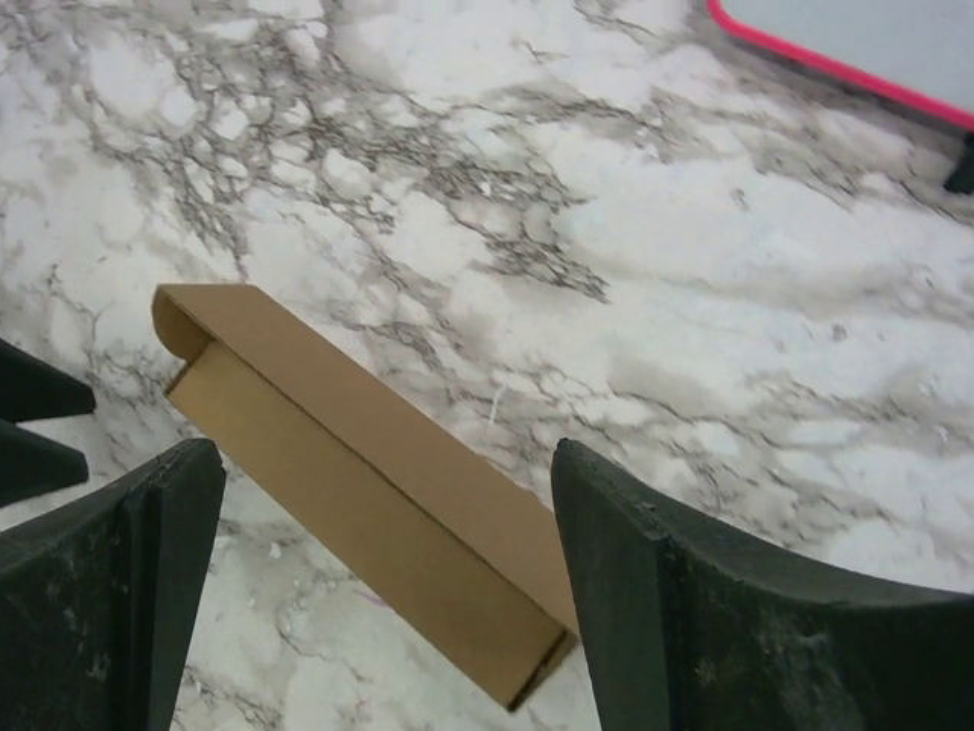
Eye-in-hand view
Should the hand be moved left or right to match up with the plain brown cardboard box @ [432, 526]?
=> Right.
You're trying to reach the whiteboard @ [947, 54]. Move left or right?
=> Right.
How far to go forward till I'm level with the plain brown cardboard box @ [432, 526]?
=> 2.4 centimeters.
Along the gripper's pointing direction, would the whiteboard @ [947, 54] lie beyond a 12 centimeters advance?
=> Yes.
